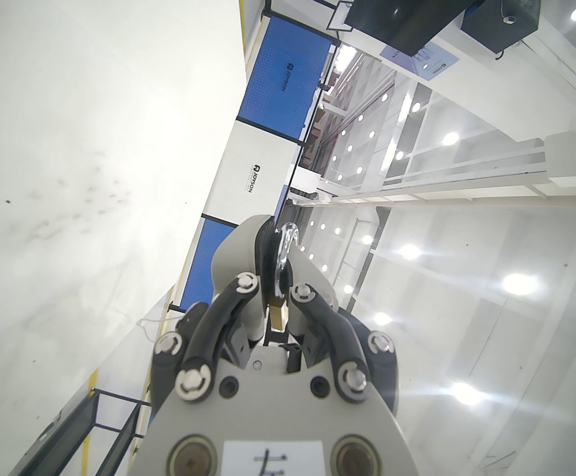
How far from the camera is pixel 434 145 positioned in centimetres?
444.3

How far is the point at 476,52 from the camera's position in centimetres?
209.2

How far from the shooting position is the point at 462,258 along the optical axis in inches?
157.73

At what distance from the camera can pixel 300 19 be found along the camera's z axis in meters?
2.468

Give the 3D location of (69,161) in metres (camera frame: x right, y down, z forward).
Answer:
(-0.145, -0.053, 0.139)

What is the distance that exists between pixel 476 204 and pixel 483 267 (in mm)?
1205

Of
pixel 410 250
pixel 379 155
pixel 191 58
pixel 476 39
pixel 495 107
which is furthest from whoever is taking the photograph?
pixel 379 155

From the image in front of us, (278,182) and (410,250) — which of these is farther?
(410,250)

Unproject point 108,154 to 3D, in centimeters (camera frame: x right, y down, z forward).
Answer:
(-14.4, -7.0, 17.4)

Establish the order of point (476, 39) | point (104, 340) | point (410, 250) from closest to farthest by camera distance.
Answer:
point (104, 340), point (476, 39), point (410, 250)

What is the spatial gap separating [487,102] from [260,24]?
309.8 cm

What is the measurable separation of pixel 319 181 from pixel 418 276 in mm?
3621

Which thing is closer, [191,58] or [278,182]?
[191,58]

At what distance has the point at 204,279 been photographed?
3.145 meters

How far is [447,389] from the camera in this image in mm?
3761

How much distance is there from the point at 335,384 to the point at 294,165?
2991 mm

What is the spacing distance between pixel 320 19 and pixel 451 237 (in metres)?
4.354

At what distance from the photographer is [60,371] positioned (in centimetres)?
21.5

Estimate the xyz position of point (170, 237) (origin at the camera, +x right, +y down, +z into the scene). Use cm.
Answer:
(-21.8, -0.1, 42.8)

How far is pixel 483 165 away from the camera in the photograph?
11.883 feet

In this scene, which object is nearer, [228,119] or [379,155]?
[228,119]

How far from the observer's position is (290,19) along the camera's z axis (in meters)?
2.498

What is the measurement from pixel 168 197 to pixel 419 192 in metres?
5.229
